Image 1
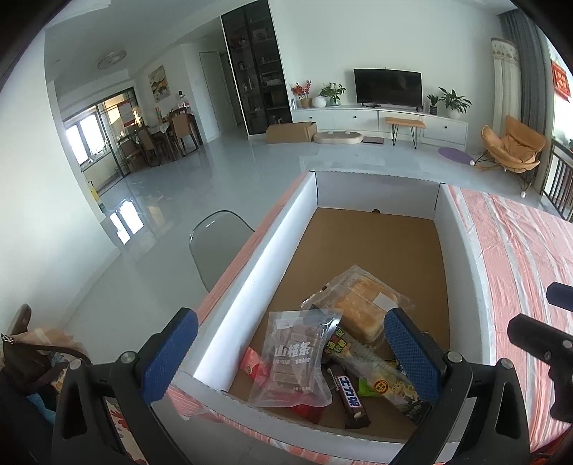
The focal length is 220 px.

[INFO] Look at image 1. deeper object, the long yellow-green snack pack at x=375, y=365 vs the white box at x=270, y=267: the white box
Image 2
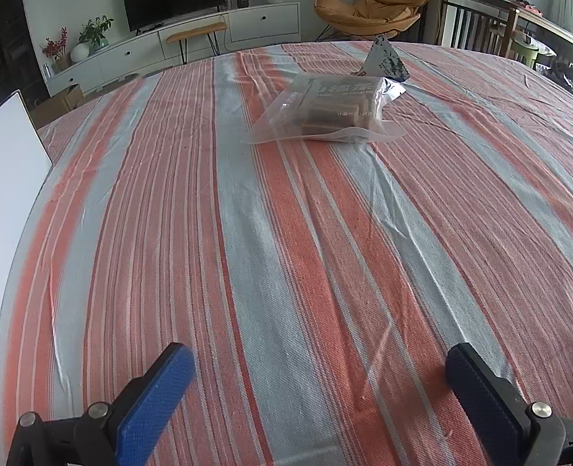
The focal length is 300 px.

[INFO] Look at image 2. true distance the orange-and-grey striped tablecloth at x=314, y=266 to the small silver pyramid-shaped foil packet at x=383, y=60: 251 millimetres
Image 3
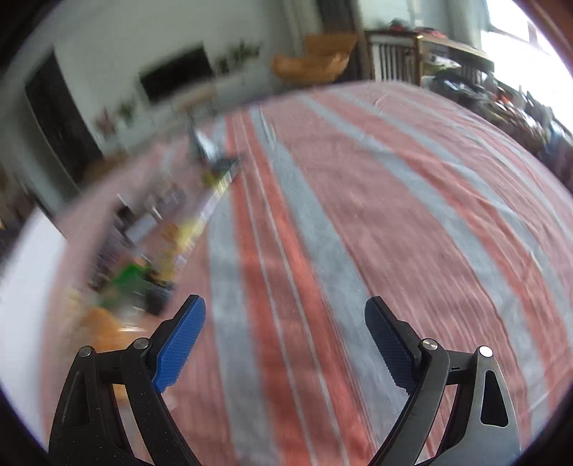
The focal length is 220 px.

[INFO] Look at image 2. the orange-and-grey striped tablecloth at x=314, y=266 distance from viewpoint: 137 millimetres
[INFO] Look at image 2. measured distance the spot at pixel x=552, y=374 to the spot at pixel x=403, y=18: 1996 millimetres
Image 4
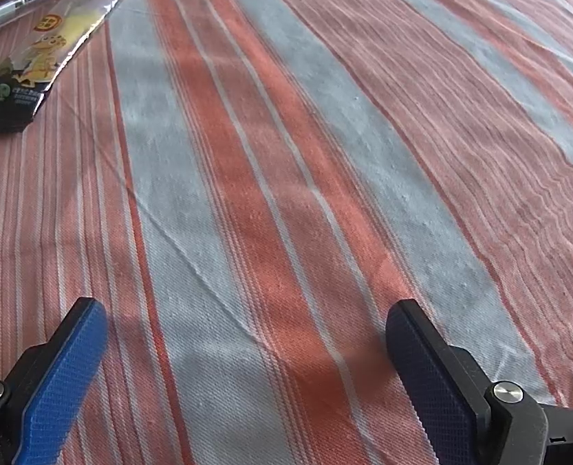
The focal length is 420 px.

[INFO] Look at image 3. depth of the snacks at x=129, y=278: 167 millimetres
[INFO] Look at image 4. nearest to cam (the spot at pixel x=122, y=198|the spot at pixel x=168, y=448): the spot at pixel x=168, y=448
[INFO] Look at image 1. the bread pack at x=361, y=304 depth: 274 millimetres
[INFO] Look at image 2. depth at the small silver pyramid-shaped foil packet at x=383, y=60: 265 millimetres
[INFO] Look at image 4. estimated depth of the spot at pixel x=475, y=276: 136 millimetres
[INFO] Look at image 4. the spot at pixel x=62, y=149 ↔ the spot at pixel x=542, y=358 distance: 197 millimetres
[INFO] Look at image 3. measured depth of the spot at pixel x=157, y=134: 2220 millimetres
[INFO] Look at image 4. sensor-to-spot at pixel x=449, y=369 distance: 84 millimetres
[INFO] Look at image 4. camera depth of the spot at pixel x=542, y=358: 120 millimetres
